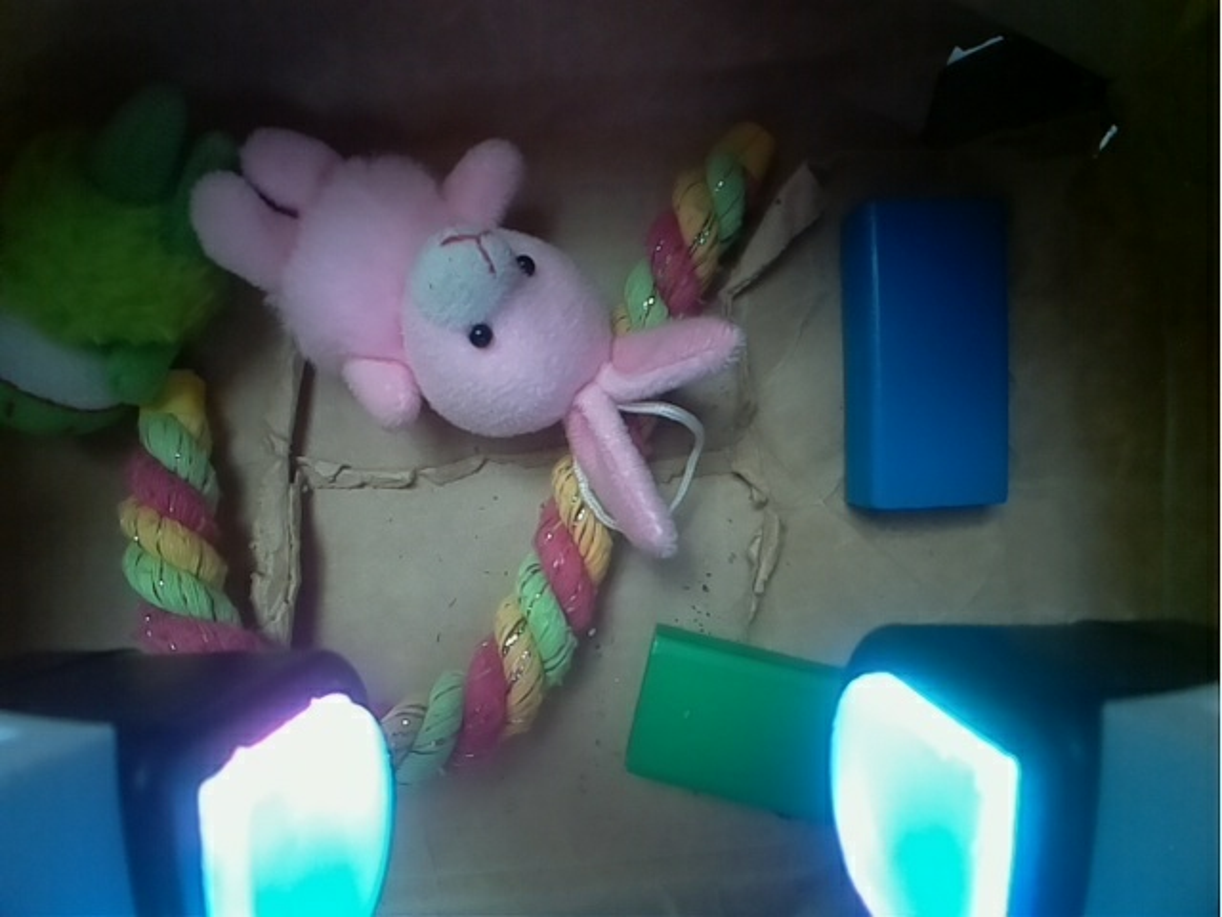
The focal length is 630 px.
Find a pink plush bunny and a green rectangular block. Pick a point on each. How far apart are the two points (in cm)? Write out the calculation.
Pink plush bunny: pixel (468, 316), depth: about 11.6 cm
Green rectangular block: pixel (736, 723), depth: about 13.9 cm
Gap across the image: about 10.1 cm
Depth gap = 13.9 - 11.6 = 2.3 cm
Straight-line distance = sqrt(gap across the image^2 + depth gap^2) = sqrt(10.1^2 + 2.3^2) = 10.4 cm
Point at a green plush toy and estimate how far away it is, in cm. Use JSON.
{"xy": [96, 251], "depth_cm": 12.0}
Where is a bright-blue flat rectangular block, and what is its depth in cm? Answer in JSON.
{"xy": [927, 352], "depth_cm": 13.5}
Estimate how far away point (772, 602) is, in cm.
15.3
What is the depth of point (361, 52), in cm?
13.8
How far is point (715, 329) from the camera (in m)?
0.115
